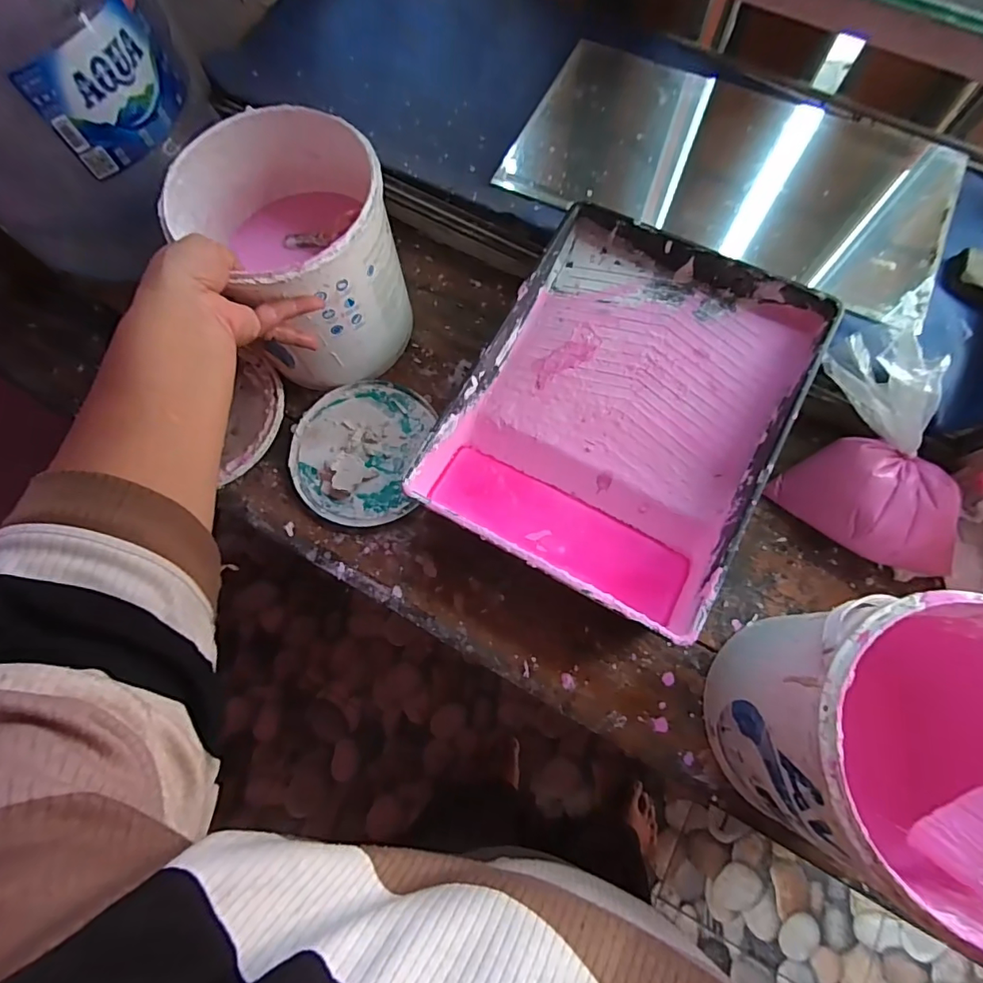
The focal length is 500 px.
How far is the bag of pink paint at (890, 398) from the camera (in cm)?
45.2
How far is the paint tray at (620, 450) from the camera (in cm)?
49.8
